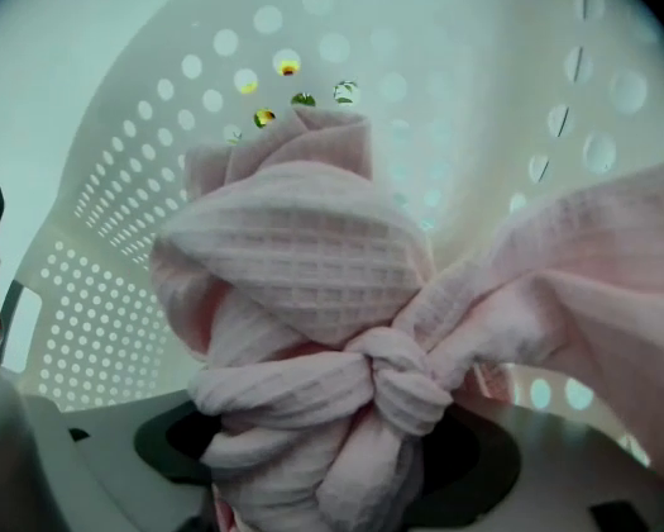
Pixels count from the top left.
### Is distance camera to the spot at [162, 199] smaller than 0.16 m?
Nope

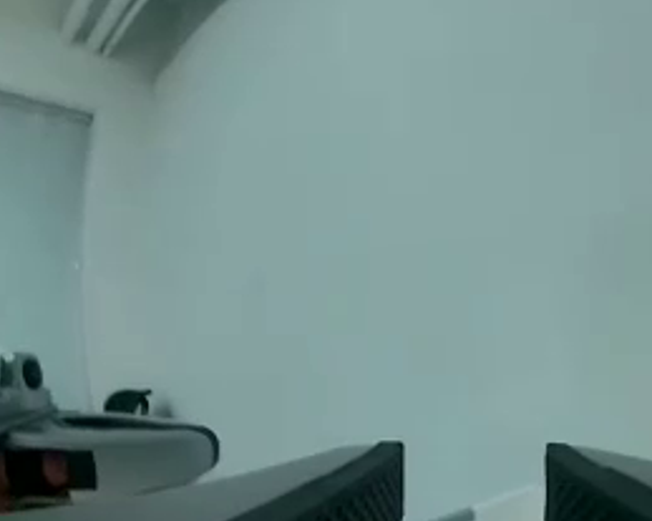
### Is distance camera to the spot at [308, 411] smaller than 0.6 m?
Nope

